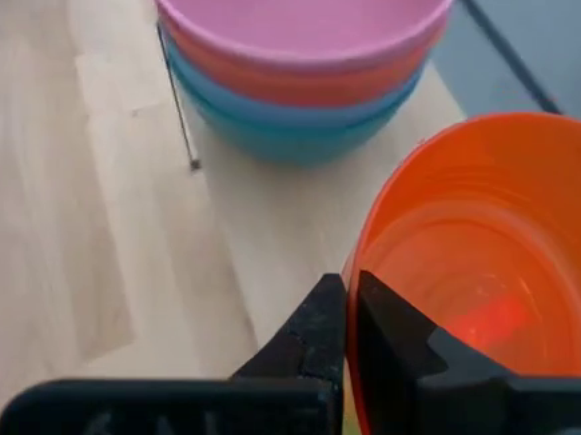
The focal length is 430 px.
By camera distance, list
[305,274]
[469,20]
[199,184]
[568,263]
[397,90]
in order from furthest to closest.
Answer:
[469,20] > [199,184] > [305,274] > [397,90] > [568,263]

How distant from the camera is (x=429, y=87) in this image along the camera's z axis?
0.331 m

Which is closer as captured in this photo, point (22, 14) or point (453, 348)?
point (453, 348)

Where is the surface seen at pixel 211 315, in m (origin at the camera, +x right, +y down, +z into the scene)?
(-0.071, 0.089, 0.393)

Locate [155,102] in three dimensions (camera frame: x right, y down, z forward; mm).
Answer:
(-152, -130, 487)

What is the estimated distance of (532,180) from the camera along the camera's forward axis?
0.148 m

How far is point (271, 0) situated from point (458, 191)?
0.185 m

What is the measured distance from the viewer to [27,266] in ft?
1.314

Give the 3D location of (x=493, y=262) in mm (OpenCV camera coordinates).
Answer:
(75, 17, 158)

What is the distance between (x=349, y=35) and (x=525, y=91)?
1.684m

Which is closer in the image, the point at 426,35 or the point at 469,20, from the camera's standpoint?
the point at 426,35

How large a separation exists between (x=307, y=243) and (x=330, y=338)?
0.199 metres

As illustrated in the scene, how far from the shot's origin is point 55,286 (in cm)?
39.4

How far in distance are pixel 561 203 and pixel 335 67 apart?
10.0 cm

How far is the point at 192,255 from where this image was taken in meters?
0.416

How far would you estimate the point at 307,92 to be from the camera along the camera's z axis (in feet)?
0.617

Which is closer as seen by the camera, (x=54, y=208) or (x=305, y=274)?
(x=305, y=274)

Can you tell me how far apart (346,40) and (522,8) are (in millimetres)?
2044

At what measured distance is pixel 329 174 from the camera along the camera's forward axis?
289 mm

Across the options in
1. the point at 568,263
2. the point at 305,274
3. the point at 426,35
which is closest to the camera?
the point at 568,263

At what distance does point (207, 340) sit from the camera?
38.2 centimetres

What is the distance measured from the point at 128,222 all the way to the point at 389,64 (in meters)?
0.319

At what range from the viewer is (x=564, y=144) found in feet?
0.450
